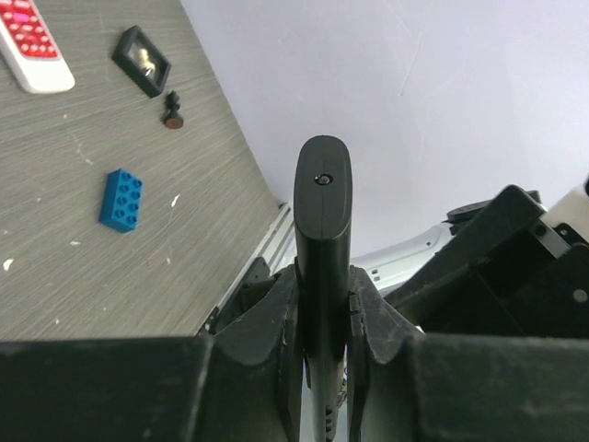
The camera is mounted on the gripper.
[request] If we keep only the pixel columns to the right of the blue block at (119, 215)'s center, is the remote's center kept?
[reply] No
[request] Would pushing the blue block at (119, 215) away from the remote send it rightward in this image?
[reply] Yes
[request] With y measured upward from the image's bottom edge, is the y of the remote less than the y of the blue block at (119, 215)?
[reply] No
